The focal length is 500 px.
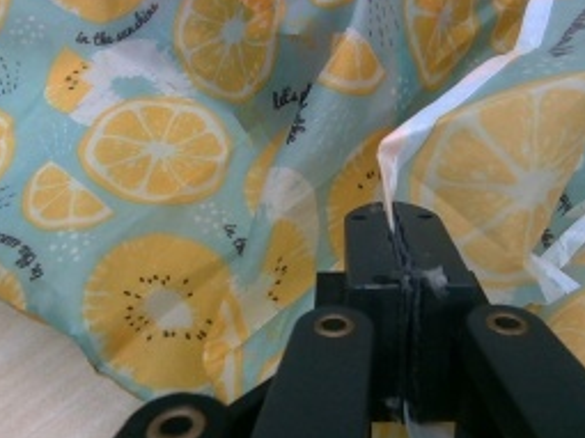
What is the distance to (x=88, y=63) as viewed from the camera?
192 millimetres

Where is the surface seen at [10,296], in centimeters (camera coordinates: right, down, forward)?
(-7.9, 2.2, 15.1)

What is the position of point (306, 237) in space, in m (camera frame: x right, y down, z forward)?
(0.005, 0.006, 0.162)

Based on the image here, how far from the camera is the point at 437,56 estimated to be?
0.169 m

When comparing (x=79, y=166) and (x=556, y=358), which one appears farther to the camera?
(x=79, y=166)

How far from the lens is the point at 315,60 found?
0.530ft

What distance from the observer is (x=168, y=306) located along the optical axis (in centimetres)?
15.7

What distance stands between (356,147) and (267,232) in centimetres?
4.0

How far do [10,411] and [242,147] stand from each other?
4.52 inches

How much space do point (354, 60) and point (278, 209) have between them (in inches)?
2.06

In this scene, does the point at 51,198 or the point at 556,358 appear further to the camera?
the point at 51,198

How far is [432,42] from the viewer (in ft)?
0.544

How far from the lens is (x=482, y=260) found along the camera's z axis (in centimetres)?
14.8

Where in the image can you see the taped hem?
(391,161)

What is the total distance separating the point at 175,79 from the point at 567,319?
16.4cm

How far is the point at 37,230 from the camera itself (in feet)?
0.511

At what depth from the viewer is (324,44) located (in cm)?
15.9
